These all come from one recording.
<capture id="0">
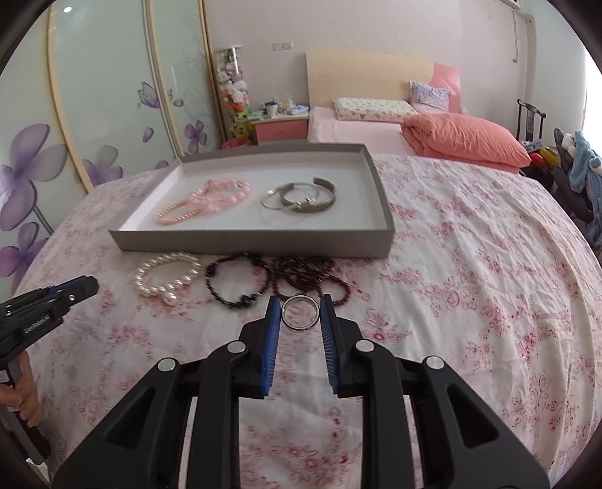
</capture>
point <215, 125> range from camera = 1.8 m
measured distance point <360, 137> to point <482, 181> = 1.1 m
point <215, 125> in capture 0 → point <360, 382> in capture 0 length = 2.3 m
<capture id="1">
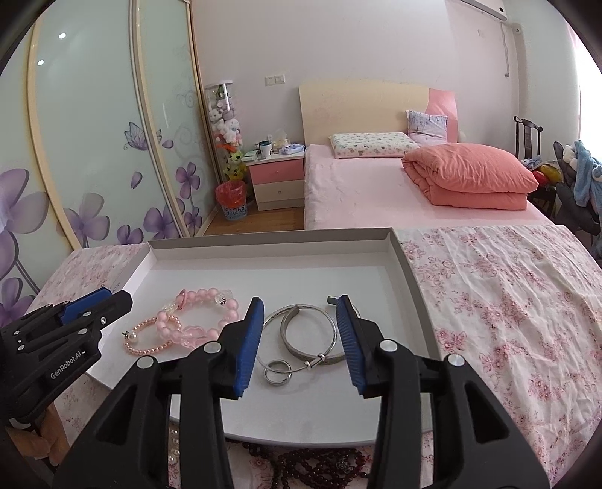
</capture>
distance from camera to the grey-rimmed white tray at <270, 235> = 0.3 m
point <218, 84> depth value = 1.5 m
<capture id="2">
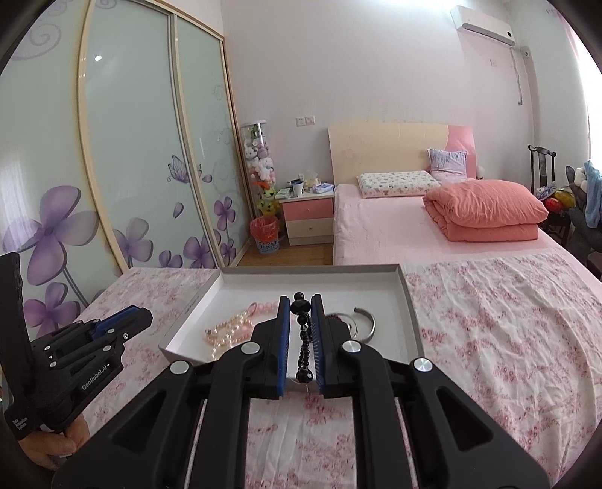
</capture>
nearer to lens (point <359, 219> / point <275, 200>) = point <359, 219>
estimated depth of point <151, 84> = 0.9 m
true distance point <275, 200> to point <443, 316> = 1.9 m
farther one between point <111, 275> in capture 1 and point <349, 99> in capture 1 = point <349, 99> in capture 1
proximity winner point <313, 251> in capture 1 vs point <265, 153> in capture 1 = point <313, 251> in capture 1
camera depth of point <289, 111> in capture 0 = 1.7 m
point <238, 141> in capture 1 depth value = 1.8 m
